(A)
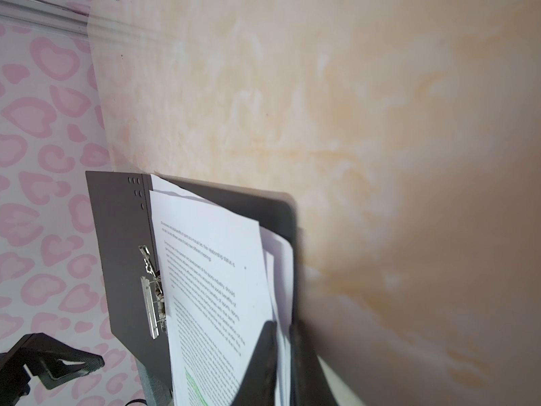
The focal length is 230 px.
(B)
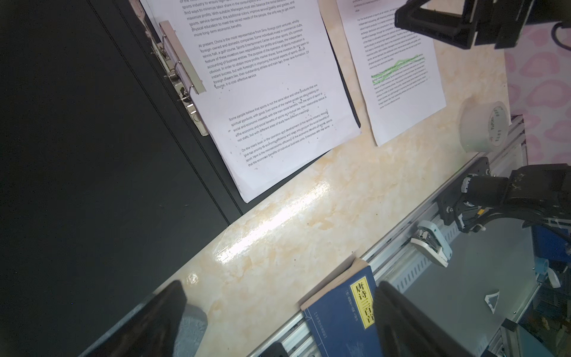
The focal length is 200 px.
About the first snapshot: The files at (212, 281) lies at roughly 156 mm from the camera.
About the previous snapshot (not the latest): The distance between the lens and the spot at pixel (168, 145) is 191 mm.
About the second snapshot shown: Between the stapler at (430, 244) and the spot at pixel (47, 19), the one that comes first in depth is the spot at pixel (47, 19).
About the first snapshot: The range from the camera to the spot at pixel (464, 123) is 44 mm.
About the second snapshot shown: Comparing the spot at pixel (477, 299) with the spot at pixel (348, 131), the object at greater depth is the spot at pixel (477, 299).
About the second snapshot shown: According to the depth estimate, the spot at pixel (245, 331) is 279 mm from the camera.
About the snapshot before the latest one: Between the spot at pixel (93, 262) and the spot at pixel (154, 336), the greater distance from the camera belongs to the spot at pixel (93, 262).
